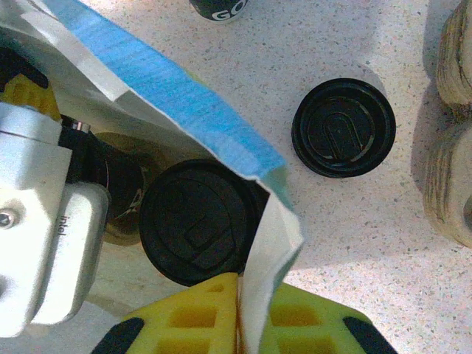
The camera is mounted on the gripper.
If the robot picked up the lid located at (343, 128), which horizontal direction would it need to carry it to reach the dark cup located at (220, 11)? left
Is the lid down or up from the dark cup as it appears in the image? down
